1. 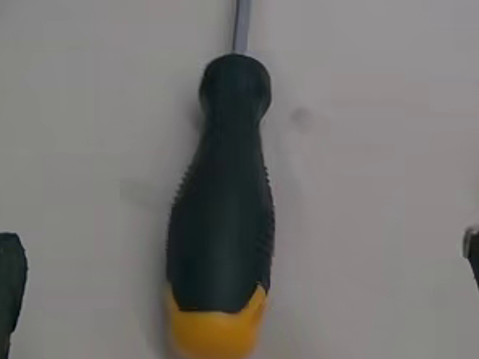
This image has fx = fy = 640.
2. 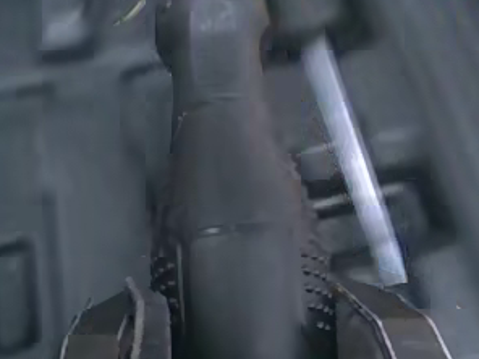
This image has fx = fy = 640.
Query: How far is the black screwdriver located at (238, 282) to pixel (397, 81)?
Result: 10.7 centimetres
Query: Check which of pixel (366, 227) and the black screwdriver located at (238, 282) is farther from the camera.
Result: pixel (366, 227)
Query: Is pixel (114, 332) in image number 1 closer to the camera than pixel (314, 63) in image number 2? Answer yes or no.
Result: yes
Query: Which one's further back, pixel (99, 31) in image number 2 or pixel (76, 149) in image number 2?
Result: pixel (99, 31) in image number 2
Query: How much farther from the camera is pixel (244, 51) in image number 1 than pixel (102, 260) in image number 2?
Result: 5.7 centimetres
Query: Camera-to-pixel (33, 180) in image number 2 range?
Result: 17.4 centimetres
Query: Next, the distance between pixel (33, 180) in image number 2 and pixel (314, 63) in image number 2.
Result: 8.4 centimetres
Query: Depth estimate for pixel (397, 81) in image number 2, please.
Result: 17.6 centimetres
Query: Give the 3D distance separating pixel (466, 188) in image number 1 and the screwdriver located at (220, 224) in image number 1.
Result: 7.8 centimetres
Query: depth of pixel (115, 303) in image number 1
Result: 15.8 centimetres
